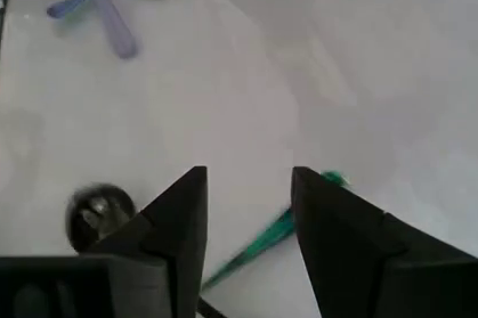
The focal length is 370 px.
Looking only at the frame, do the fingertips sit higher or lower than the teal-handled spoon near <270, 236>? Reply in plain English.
In the frame, the fingertips appear higher than the teal-handled spoon near <270, 236>.

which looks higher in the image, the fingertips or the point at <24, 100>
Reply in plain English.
In the image, the point at <24, 100> appears higher than the fingertips.

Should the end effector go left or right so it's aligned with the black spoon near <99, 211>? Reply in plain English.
The lateral correction needed for the black spoon near <99, 211> is to the left.

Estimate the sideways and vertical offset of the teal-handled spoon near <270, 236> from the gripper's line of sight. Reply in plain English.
The lateral and vertical move bringing the gripper in line with the teal-handled spoon near <270, 236> is 1.9 cm to the right and 7.8 cm down.

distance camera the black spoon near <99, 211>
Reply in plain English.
The camera is separated from the black spoon near <99, 211> by 22.7 cm.

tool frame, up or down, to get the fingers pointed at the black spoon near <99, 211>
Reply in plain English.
In the tool frame, the vertical direction toward the black spoon near <99, 211> is down.

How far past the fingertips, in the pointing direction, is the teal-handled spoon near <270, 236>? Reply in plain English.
The forward distance from the fingertips along the gripper's pointing direction to the teal-handled spoon near <270, 236> is 7.7 cm.

